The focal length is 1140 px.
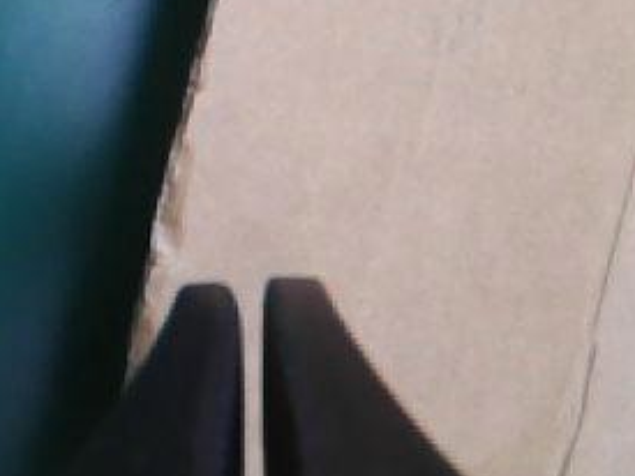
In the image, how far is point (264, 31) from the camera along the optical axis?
19.7cm

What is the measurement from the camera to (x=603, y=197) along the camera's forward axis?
0.740ft

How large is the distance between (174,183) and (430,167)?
0.157ft

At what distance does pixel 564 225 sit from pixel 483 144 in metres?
0.024

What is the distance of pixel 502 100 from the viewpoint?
215 mm

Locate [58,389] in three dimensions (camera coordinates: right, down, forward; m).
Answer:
(-0.045, 0.026, 0.201)

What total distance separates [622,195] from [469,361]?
4.4cm

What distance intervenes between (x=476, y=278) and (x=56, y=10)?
9.3 cm

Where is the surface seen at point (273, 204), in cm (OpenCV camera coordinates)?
(-0.8, -0.6, 20.4)

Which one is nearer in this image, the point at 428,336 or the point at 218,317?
the point at 218,317

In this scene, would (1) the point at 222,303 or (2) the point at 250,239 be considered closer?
(1) the point at 222,303

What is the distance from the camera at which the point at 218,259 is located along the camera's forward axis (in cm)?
20.2

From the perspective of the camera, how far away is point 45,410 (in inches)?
7.92

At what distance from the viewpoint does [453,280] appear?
0.219 metres

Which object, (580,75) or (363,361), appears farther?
(580,75)

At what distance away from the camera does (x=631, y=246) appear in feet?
0.754

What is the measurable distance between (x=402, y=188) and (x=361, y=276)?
18mm

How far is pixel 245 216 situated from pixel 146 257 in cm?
1.9

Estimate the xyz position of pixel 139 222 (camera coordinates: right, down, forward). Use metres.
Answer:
(-0.031, -0.002, 0.200)

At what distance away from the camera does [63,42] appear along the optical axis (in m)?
0.188

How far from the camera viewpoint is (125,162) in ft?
0.642
